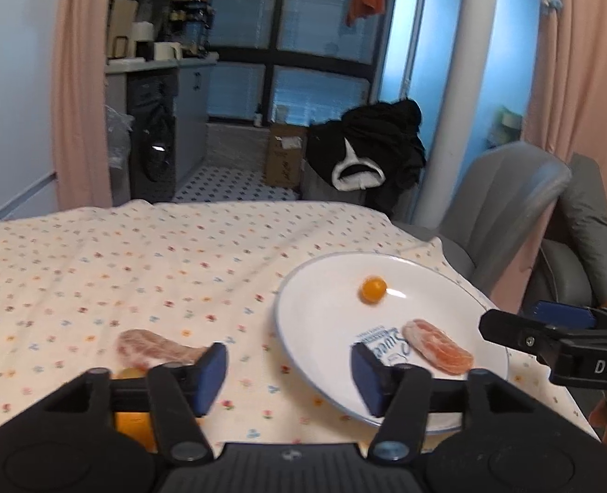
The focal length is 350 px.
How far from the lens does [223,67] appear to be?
8.020 ft

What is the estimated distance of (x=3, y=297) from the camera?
25.2cm

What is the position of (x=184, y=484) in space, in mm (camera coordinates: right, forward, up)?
(-20, 46, -40)

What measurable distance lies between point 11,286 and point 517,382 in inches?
20.60

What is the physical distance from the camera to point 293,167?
2.43m

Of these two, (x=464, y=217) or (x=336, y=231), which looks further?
(x=464, y=217)

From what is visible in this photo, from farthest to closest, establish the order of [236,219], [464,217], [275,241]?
[464,217] > [236,219] > [275,241]

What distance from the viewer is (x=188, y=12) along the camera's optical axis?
6.872ft

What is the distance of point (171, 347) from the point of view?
24.0 centimetres

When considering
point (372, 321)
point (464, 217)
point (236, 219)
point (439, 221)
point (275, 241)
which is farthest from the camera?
point (439, 221)

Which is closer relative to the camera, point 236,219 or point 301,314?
point 301,314

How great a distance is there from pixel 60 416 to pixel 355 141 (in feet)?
3.89

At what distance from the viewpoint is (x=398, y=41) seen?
1.89 metres

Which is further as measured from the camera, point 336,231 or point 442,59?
point 442,59

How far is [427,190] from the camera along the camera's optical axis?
125.4 centimetres

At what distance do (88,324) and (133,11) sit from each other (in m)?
1.65

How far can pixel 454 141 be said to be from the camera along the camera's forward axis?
1.14 metres

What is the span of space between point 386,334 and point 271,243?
185mm

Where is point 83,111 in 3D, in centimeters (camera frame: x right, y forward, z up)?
(-73.9, 94.1, 47.6)

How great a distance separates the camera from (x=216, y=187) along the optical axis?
7.716 ft

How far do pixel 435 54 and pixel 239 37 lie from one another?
1652 mm

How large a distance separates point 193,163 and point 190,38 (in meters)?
1.03

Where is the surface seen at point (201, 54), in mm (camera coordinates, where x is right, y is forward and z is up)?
(-745, 2225, 1447)
